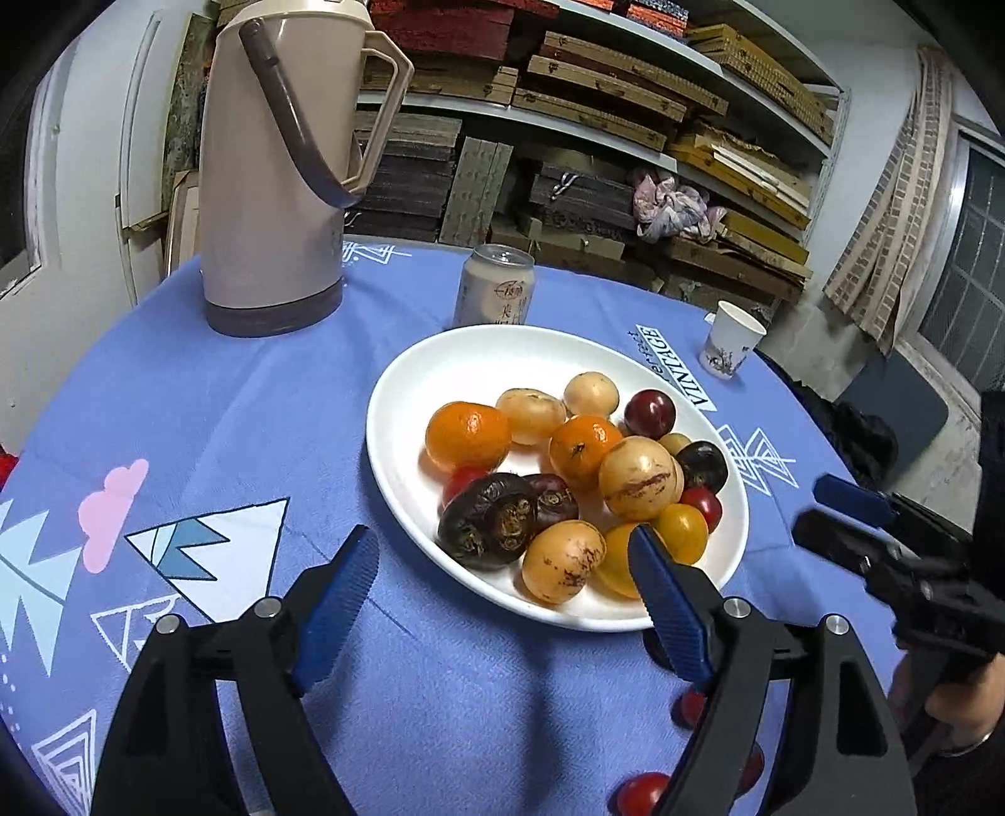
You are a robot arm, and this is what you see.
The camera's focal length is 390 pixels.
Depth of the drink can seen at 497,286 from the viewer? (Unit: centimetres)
Depth: 29.9cm.

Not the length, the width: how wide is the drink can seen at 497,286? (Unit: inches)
Best guess: 2.5in.

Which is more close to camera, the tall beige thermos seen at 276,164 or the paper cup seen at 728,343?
The tall beige thermos.

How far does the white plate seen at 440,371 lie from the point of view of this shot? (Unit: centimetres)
Maybe 27.6cm.

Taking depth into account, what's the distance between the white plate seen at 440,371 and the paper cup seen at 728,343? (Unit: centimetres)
Around 35.6cm, point to point.

